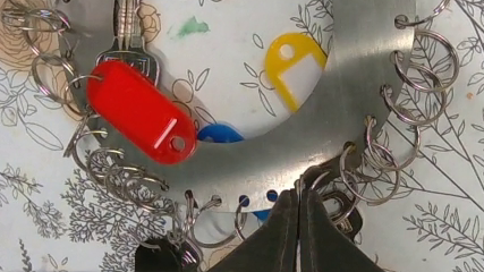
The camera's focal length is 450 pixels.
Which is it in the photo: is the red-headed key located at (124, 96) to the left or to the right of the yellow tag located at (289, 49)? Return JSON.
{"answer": "left"}
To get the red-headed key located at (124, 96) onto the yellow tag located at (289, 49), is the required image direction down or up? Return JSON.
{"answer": "up"}
